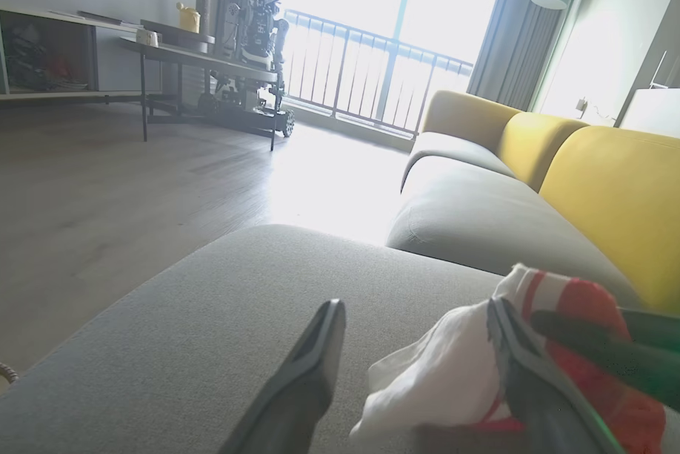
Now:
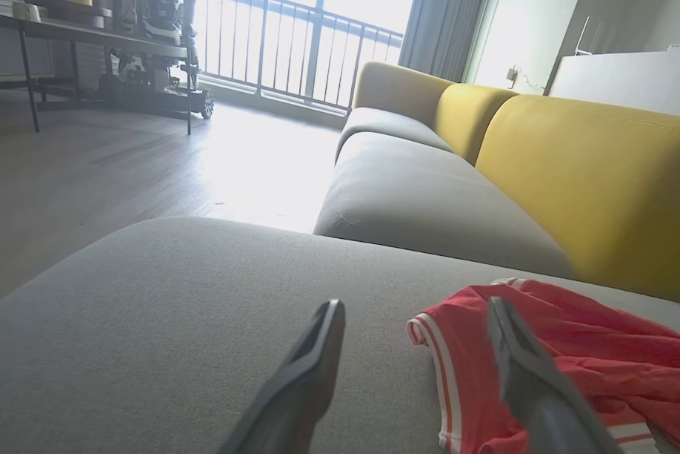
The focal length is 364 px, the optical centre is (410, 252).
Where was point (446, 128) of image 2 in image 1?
[510, 155]
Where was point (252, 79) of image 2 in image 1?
[328, 102]
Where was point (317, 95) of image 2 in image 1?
[387, 119]
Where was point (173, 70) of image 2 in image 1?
[261, 92]
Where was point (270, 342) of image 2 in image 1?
[368, 336]
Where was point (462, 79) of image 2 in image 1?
[529, 107]
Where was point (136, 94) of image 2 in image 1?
[229, 112]
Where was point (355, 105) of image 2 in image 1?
[423, 130]
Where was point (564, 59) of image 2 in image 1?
[638, 92]
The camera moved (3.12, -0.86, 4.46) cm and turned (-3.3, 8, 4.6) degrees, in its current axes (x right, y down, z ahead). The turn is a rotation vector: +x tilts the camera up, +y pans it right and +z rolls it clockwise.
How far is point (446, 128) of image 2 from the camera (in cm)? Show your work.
Match in image 1: (510, 155)
Lens distortion: small
Corrected for the turn = (510, 155) rotated by (3.3, -8, -4.6) degrees = (450, 129)
Disparity in x = 450 - 446 = 4 px, too small to triangulate
Depth ≈ 205.1 cm
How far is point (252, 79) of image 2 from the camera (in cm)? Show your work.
Match in image 1: (328, 102)
Lens distortion: small
Corrected for the turn = (328, 102) rotated by (3.3, -8, -4.6) degrees = (256, 79)
Disparity in x = 256 - 252 = 4 px, too small to triangulate
Depth ≈ 306.9 cm
